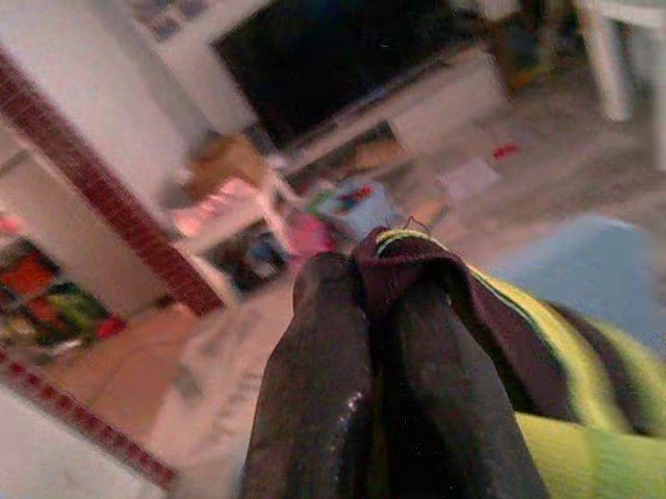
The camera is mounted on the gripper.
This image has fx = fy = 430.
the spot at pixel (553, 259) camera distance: 13 in
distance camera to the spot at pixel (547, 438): 3 in
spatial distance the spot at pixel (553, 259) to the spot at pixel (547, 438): 11 in
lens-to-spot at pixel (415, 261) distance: 3 in
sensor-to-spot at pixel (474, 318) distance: 3 in
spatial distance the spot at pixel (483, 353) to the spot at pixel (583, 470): 1 in
